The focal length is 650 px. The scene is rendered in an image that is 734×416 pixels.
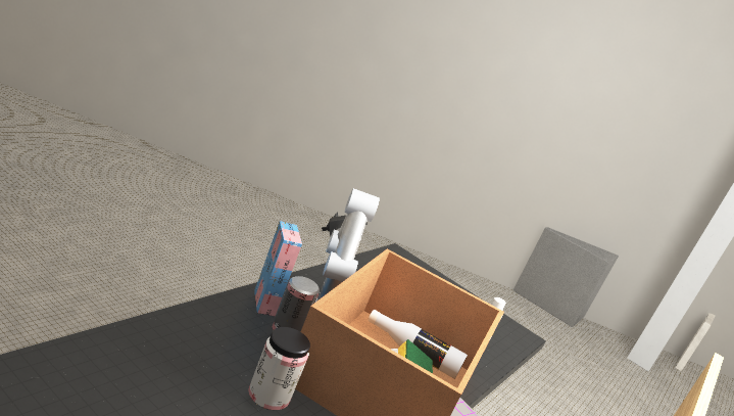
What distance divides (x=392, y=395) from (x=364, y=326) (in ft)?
1.229

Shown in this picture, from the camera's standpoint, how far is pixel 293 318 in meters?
1.317

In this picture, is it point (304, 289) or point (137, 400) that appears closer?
point (137, 400)

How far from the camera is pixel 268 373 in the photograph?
1103mm

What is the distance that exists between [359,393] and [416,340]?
12.09 inches

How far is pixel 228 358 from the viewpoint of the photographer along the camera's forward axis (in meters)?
1.217

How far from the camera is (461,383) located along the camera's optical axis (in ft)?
3.658

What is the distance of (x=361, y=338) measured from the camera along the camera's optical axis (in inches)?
44.68

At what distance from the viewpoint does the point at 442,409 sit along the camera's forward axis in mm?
1103

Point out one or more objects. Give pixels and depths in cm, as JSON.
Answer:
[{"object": "can", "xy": [296, 303], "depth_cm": 130.5}, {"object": "bottle", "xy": [425, 341], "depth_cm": 143.6}, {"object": "jar", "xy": [279, 368], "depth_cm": 109.5}, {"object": "box", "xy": [278, 268], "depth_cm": 135.5}]

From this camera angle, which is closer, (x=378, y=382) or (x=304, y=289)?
(x=378, y=382)

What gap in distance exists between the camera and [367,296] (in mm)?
1520

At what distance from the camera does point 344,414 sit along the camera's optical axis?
1.180m

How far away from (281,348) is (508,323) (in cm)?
90.9

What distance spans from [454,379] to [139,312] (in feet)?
4.558

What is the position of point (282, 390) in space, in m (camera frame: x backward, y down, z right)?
(-1.114, 0.315, -0.146)

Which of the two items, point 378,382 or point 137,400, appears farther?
point 378,382

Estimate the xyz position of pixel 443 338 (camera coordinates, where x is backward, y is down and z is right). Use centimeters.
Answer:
(-150.5, 30.2, 17.7)
